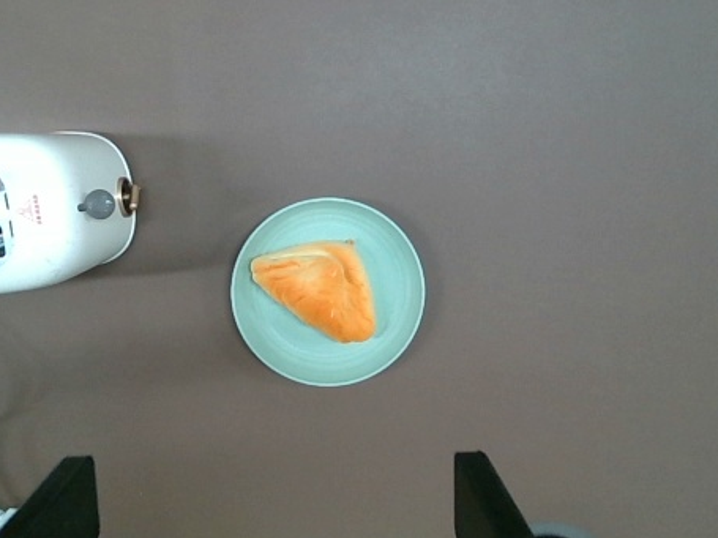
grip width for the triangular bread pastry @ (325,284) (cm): 11.0
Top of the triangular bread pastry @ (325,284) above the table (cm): 4.7
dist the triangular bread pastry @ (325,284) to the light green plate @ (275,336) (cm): 9.1
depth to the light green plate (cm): 64.8
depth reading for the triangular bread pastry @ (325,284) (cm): 60.3
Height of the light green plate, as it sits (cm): 1.8
